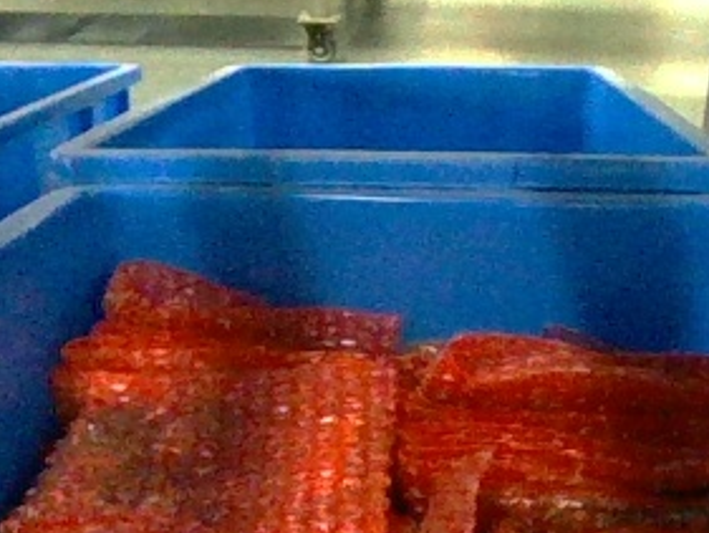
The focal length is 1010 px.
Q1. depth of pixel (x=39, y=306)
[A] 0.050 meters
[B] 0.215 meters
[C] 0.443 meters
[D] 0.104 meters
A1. C

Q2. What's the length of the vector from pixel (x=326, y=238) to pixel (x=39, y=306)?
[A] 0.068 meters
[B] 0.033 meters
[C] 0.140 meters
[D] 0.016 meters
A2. C

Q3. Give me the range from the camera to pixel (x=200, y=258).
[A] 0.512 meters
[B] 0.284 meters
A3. A

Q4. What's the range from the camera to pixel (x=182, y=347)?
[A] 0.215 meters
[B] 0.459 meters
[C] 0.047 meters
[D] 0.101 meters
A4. B

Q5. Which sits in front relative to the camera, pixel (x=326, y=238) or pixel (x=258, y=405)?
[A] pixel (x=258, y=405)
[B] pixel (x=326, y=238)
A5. A

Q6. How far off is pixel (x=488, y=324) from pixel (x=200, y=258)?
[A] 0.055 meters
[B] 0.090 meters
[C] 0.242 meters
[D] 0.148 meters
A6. D

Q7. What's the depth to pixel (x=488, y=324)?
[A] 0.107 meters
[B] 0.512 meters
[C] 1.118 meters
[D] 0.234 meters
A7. B

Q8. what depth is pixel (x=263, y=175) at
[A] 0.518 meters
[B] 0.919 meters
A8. A

